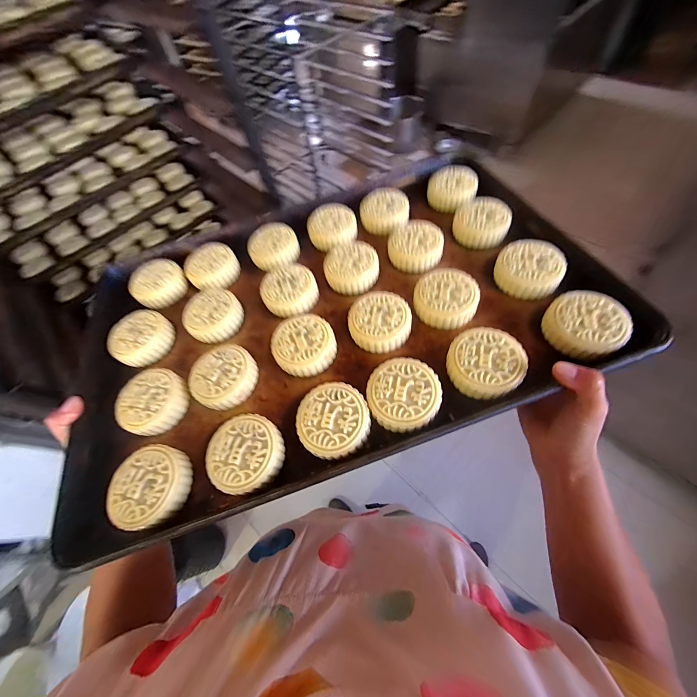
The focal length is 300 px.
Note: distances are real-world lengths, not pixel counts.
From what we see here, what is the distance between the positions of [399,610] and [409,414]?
0.493 feet

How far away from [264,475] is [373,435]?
0.108 meters

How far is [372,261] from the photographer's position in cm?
38.5

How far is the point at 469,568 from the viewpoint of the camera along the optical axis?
27.5cm

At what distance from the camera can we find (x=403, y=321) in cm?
32.9

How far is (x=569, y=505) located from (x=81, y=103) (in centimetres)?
136.2

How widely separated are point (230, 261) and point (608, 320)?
1.496 feet

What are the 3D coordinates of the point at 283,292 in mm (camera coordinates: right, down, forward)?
(-82, -71, 375)

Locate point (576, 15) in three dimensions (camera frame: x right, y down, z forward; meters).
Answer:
(1.228, -1.796, 1.597)

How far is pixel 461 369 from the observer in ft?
0.951

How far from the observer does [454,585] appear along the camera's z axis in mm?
245

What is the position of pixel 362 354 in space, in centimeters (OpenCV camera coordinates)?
(1.7, 0.7, 34.7)

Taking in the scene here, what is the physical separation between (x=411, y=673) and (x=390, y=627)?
0.108 ft

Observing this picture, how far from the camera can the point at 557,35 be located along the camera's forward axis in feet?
5.514

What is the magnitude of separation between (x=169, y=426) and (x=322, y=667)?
25.5 cm

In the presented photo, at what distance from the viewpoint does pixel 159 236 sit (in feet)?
3.393

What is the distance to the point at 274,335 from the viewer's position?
0.343 meters

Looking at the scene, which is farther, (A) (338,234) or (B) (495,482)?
(B) (495,482)

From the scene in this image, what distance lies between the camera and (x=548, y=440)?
0.997 ft

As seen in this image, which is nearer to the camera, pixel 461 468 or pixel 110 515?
pixel 110 515

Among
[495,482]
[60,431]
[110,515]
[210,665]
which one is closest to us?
[210,665]

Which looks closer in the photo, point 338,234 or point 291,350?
point 291,350

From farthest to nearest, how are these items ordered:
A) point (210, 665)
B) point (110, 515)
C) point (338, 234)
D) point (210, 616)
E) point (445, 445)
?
point (445, 445), point (338, 234), point (110, 515), point (210, 616), point (210, 665)
